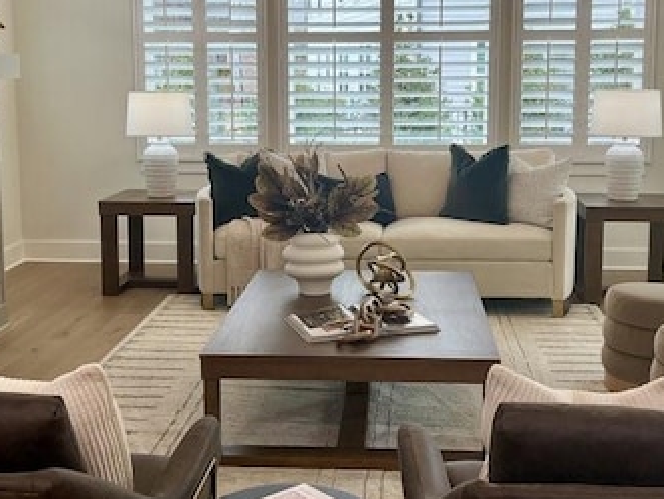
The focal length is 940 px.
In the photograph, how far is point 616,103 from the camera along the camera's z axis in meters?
5.54

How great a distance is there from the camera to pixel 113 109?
6470mm

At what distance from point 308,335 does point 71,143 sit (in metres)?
3.79

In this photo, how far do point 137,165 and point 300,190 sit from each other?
3.10m

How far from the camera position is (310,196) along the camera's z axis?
3712mm

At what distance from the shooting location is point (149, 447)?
11.5ft

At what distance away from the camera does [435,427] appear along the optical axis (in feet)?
12.1

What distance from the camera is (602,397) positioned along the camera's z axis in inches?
78.0

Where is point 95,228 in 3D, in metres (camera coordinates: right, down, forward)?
(-1.68, -0.15, 6.64)

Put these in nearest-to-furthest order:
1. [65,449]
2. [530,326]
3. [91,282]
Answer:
[65,449]
[530,326]
[91,282]

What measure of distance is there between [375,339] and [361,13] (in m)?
3.46

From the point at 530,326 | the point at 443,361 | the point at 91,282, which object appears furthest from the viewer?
the point at 91,282

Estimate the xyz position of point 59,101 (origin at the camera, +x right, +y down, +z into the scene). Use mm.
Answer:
(-1907, -1036, 6484)

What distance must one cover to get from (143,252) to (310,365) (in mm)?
3455

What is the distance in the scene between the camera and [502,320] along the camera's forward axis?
17.2ft

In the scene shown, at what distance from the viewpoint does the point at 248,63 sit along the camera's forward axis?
249 inches

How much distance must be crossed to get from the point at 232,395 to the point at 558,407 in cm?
250

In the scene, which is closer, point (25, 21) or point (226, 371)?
point (226, 371)

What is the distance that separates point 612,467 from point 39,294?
4678 millimetres

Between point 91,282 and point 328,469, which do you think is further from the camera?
point 91,282

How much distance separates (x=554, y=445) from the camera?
1.67 metres

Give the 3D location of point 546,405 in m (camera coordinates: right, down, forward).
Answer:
(0.39, 0.28, 1.71)
